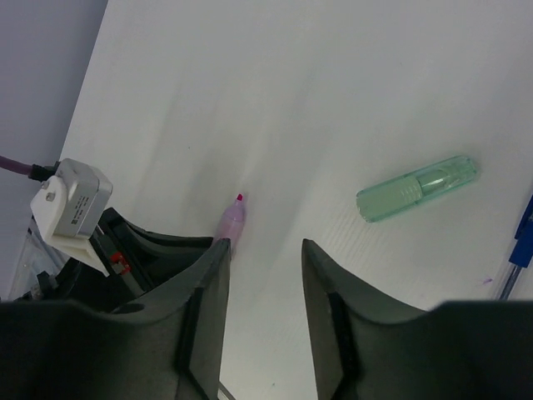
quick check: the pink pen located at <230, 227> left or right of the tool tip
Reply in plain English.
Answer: Looks like left.
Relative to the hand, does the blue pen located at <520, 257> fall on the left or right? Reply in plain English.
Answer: Right!
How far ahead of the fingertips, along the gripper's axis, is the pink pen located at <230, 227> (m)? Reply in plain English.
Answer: Something like 0.123 m.
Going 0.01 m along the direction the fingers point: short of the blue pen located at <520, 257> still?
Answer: yes
